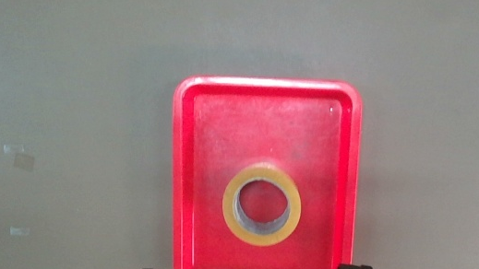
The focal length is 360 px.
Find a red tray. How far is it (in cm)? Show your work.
Position in the image: (265, 162)
Opposite edges: (173, 187), (355, 193)
Size in the image = √((355 - 173)² + (193 - 187)²) = 182 px
True size ≈ 26.5 cm
Depth = focal length × true size / size in the image = 360 × 26.5 / 182 = 52.4 cm
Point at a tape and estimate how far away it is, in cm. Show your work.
Position in the image: (251, 231)
Opposite edges: (261, 163), (261, 245)
Size in the image = 245 - 163 = 82 px
True size ≈ 11.7 cm
Depth = focal length × true size / size in the image = 360 × 11.7 / 82 = 51.4 cm
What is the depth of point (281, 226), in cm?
51.4
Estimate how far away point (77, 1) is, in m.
0.52
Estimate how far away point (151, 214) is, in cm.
55.4
